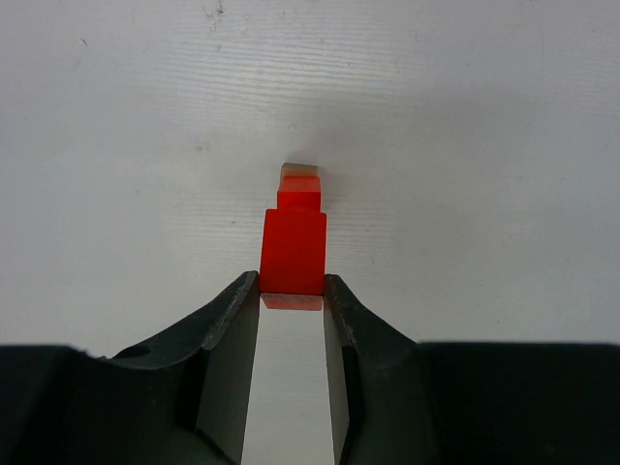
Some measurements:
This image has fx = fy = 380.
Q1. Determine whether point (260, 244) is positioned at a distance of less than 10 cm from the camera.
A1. No.

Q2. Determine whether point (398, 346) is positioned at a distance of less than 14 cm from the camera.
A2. Yes.

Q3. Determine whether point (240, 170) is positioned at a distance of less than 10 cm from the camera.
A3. No.

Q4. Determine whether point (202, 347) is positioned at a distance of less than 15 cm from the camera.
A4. Yes.

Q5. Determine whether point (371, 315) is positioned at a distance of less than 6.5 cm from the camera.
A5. No.

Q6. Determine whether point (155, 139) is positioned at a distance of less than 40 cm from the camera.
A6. Yes.

